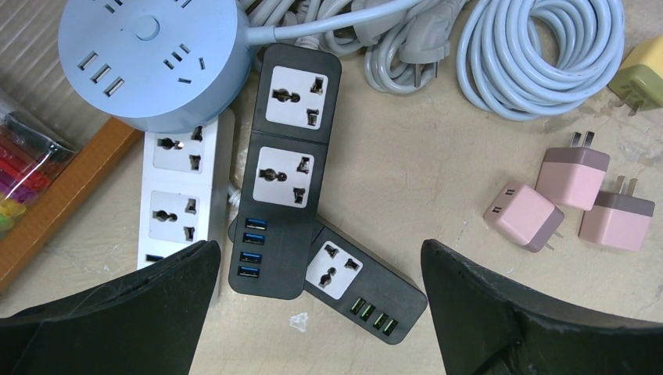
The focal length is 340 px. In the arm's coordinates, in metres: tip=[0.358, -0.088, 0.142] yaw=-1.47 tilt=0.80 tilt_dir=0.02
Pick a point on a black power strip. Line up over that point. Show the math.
Black power strip: pixel (300, 76)
Where the gripper would land: (314, 226)
Error right in the image ≈ -0.010 m
Error up in the image ≈ 0.093 m
Image right, in the arm's axes = (cos(yaw), sin(yaw)) = (cos(-1.47), sin(-1.47)) = (0.101, -0.995)
Image up, in the arm's axes = (-sin(yaw), cos(yaw)) = (0.995, 0.101)
Move = error right × image right + error up × image up = -0.010 × (0.101, -0.995) + 0.093 × (0.995, 0.101) = (0.092, 0.019) m
Target = tip + move = (0.358, -0.088) + (0.092, 0.019) = (0.450, -0.069) m
Length of the move = √(0.092² + 0.019²) = 0.094 m
Lined up before the move (within 0.02 m)? 0.094 ≥ 0.02, so no
